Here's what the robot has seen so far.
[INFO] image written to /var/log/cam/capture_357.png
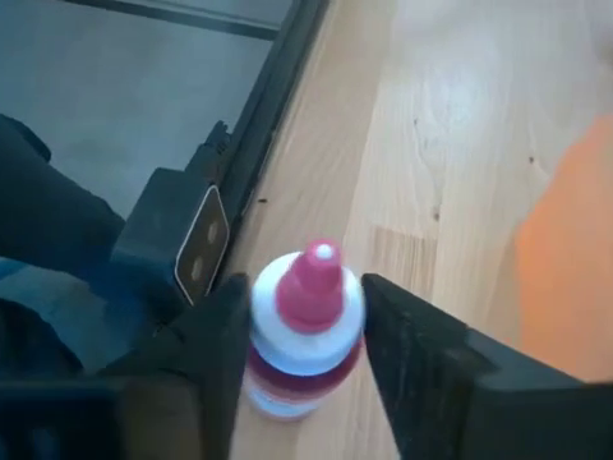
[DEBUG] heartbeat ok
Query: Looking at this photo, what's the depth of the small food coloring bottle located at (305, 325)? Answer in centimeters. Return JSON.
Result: {"answer_cm": 9.0}
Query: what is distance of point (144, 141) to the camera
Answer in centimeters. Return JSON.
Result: {"answer_cm": 129.5}
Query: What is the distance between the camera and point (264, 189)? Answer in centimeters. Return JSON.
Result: {"answer_cm": 22.9}
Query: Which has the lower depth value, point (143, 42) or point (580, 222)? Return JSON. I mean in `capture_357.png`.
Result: {"answer": "point (580, 222)"}
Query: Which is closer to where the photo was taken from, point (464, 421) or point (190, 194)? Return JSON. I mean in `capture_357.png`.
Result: {"answer": "point (464, 421)"}
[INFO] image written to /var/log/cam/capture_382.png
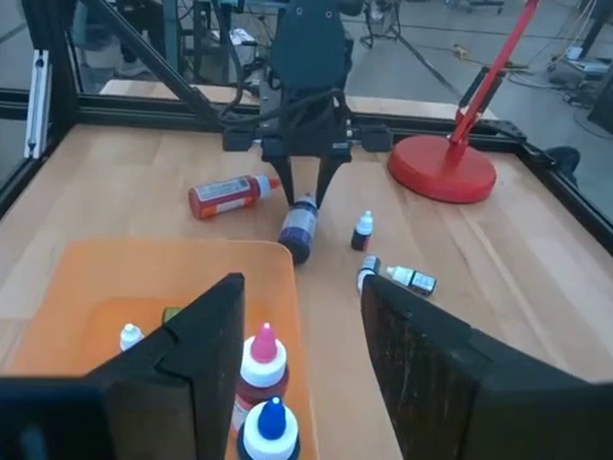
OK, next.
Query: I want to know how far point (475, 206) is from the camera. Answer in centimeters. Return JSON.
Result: {"answer_cm": 57.4}
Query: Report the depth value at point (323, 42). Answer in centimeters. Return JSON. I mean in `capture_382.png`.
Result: {"answer_cm": 34.1}
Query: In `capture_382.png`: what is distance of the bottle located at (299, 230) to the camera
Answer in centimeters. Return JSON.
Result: {"answer_cm": 43.4}
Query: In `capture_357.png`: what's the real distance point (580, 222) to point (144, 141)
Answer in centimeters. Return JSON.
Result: {"answer_cm": 131.7}
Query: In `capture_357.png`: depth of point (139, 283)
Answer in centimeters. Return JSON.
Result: {"answer_cm": 14.6}
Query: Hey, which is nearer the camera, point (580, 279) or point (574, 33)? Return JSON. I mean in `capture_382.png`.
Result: {"answer": "point (580, 279)"}
